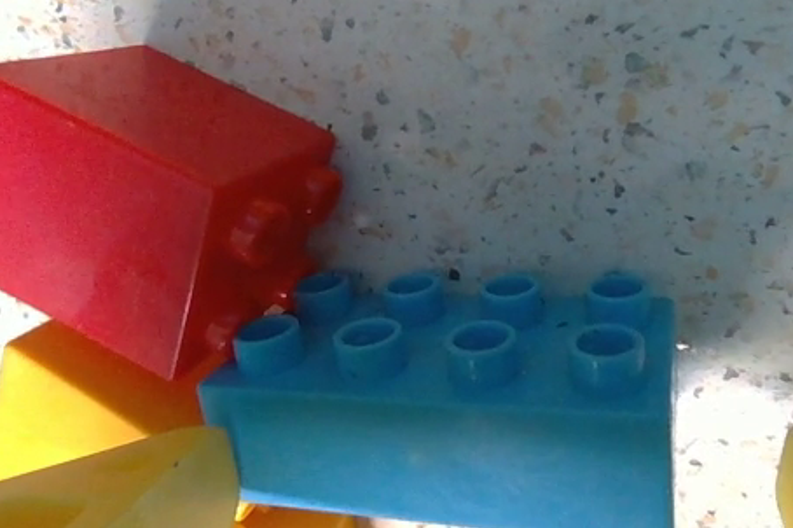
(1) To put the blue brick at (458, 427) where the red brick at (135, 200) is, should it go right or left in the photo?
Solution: Left.
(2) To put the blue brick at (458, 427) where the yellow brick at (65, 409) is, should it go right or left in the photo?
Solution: Left.
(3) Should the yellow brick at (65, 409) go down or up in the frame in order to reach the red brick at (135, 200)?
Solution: Up.
